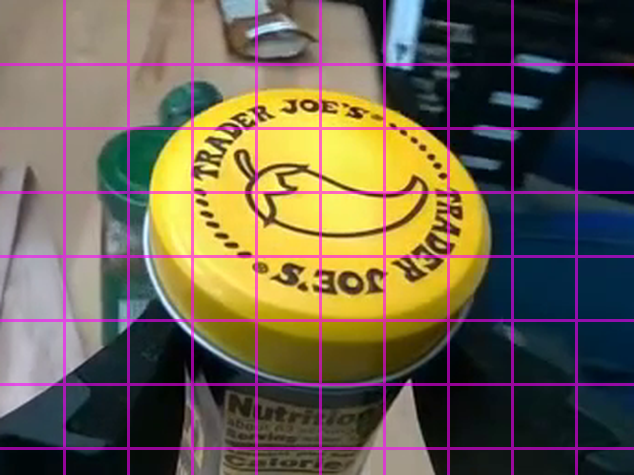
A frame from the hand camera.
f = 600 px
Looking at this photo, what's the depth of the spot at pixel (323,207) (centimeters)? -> Approximately 7.9 cm.
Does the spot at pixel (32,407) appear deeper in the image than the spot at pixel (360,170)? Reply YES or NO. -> NO
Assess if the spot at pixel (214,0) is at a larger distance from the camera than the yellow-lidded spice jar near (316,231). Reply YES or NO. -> YES
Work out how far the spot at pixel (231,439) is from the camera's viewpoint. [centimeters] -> The depth is 8.8 cm.
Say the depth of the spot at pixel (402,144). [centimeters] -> About 9.1 cm from the camera.
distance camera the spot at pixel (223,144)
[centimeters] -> Estimated at 8.4 cm.
